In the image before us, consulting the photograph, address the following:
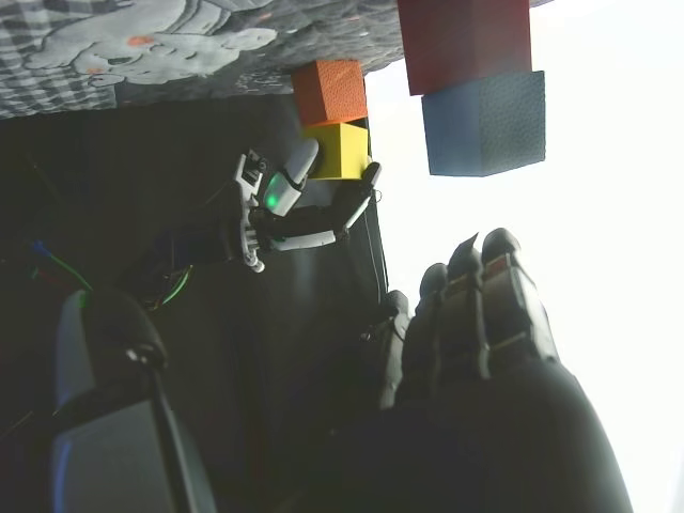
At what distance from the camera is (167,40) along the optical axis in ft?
0.742

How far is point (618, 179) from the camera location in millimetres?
337

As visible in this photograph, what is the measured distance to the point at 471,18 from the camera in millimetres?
184

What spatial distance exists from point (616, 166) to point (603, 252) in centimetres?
9.4

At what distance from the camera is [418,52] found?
22.0cm

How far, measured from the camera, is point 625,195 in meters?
0.338

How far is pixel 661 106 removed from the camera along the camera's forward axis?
0.296 meters

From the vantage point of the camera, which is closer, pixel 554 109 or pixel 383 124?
pixel 554 109

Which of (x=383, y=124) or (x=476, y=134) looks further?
(x=383, y=124)

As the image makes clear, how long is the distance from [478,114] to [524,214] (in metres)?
0.247

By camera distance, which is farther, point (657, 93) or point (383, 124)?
point (383, 124)

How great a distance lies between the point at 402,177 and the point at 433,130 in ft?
0.870

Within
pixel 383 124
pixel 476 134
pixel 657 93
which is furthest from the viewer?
pixel 383 124

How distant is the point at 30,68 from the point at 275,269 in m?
0.483

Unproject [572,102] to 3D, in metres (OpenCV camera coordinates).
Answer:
(0.216, -0.164, 0.339)

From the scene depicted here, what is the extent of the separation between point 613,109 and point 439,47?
0.229 metres

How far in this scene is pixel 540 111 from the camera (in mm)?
207

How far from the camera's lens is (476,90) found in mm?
196

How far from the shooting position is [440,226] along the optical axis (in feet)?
1.598

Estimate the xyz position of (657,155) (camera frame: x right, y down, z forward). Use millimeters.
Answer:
(283, -101, 310)

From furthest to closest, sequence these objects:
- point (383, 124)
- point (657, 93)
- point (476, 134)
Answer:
point (383, 124) > point (657, 93) > point (476, 134)

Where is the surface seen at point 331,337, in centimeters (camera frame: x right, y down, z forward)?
(-6.8, 16.3, 71.7)

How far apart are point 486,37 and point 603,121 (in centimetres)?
22.1
